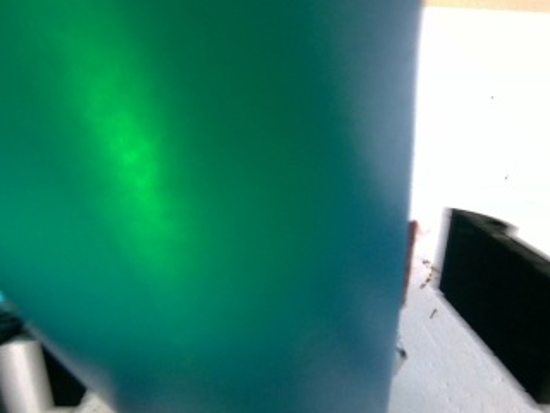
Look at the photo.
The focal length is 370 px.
range to the spot at (451, 329) (cm) = 15
the spot at (415, 305) distance from lens (cm) = 16
the spot at (492, 117) distance from lens (cm) = 23
camera depth of the spot at (446, 36) (cm) = 30
the spot at (459, 74) depth value (cm) = 26
distance from camera to the spot at (394, 389) (cm) = 14
distance camera to the spot at (409, 322) (cm) = 15
